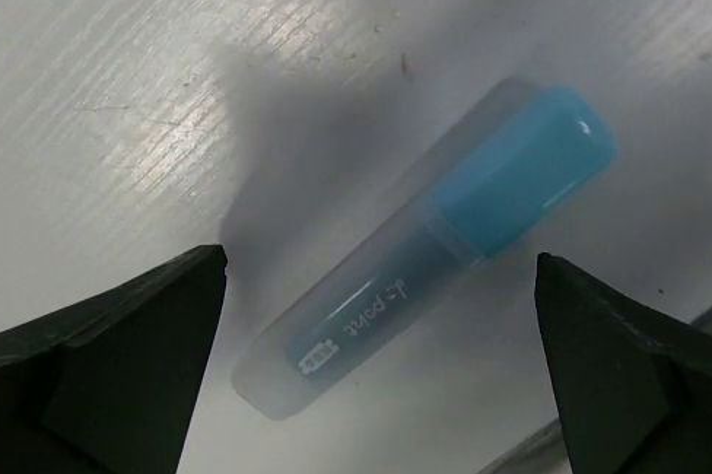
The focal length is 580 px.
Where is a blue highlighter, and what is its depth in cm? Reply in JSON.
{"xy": [553, 145], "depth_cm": 13.0}
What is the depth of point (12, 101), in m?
0.141
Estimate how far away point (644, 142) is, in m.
0.146
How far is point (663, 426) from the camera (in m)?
0.077
